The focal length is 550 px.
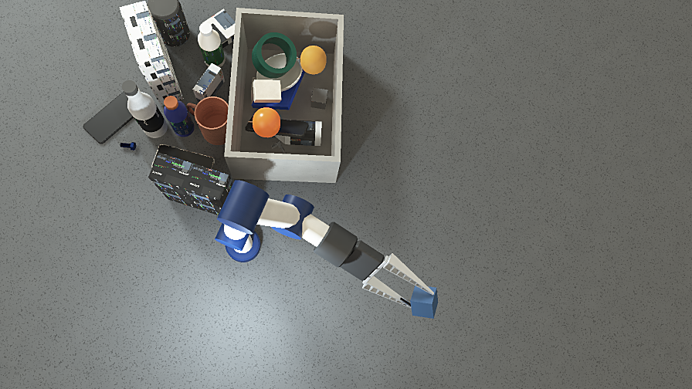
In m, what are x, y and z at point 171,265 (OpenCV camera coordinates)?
(-0.420, 0.171, 1.323)

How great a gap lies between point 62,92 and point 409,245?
97.1 cm

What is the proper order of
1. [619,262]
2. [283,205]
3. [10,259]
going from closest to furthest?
[283,205], [10,259], [619,262]

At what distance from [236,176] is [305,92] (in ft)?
0.973

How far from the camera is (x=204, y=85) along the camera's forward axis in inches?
54.14

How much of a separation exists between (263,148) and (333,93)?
23.6cm

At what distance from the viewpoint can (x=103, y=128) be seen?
54.72 inches

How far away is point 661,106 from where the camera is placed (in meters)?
1.551

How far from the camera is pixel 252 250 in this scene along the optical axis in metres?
1.314

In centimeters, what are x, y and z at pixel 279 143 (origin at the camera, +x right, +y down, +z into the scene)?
(-17.0, -13.2, 141.6)

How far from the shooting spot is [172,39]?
4.705ft

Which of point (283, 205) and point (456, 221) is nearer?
point (283, 205)

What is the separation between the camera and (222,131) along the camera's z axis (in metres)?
1.338

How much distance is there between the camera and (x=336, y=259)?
106.1 centimetres

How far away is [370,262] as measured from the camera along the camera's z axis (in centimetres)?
106.9

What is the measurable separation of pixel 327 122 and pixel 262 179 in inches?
9.04

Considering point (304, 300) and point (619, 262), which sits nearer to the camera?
point (304, 300)

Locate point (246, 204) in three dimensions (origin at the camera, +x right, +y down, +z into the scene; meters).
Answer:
(-0.157, 0.017, 0.873)

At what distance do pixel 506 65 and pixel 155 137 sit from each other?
0.968 metres

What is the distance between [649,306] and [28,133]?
1624 mm

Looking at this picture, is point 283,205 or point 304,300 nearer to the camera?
point 283,205

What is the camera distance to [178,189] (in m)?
1.208

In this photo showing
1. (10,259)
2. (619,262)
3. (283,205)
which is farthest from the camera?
(619,262)
